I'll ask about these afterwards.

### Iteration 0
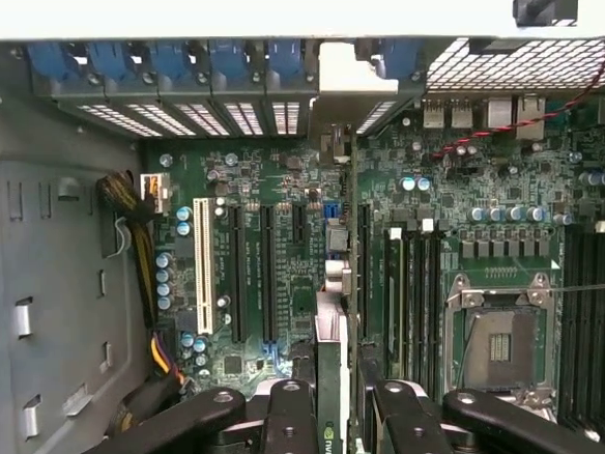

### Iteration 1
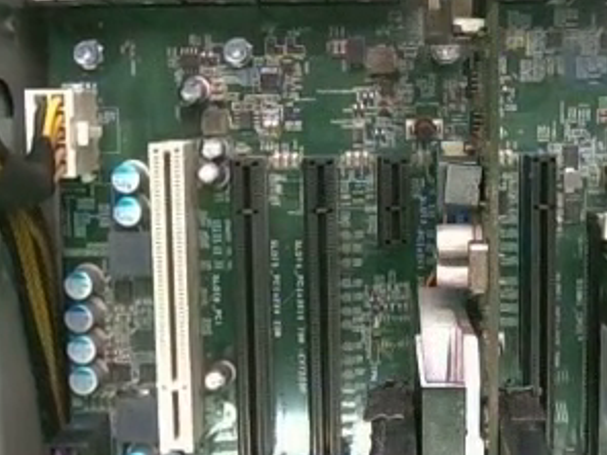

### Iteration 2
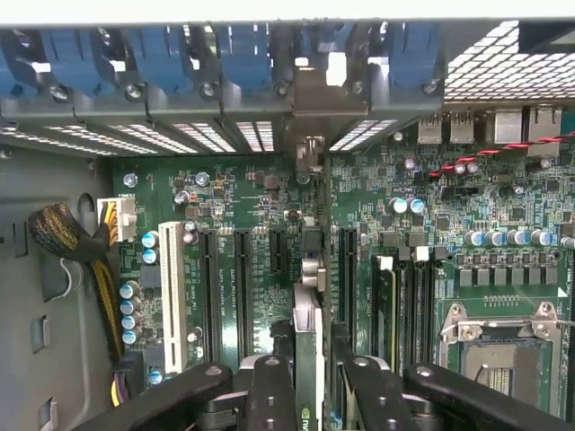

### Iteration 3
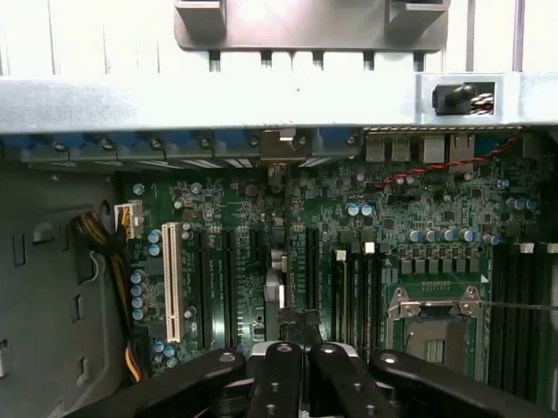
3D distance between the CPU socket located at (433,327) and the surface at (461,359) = 1.4 inches.
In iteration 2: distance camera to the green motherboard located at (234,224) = 8.2 inches.
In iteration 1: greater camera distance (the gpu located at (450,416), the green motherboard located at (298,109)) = The green motherboard.
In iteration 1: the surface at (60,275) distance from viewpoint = 9.4 inches.
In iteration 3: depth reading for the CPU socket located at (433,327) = 10.5 inches.
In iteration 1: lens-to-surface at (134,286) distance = 9.4 inches.
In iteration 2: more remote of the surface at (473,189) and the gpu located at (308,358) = The surface at (473,189).
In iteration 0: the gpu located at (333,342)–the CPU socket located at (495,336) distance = 7.3 inches.
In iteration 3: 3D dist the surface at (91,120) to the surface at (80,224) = 4.1 inches.
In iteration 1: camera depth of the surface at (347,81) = 8.9 inches.
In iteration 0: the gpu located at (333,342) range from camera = 5.5 inches.
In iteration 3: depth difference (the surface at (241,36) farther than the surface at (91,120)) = 6.3 inches.
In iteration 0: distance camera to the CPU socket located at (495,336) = 10.8 inches.
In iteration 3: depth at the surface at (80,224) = 7.4 inches.
